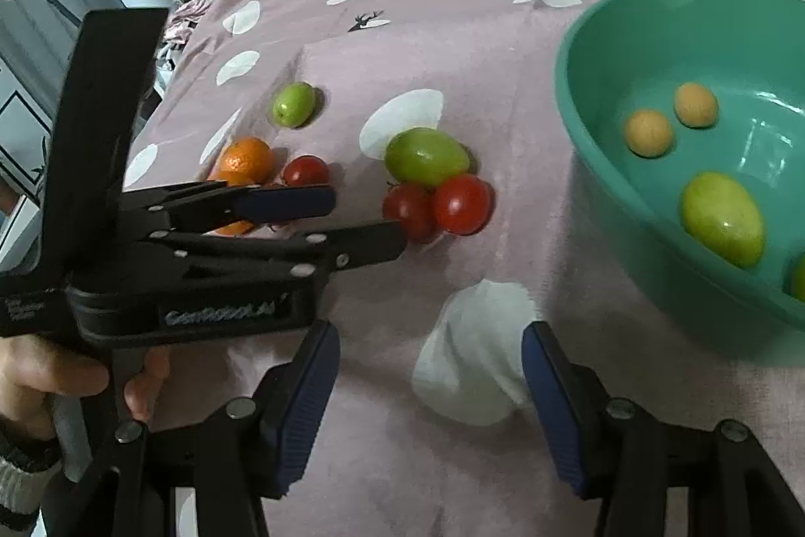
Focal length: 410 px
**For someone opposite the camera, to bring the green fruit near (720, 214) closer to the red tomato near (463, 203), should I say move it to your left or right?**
right

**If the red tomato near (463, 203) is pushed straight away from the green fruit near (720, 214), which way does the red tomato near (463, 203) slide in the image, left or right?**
left

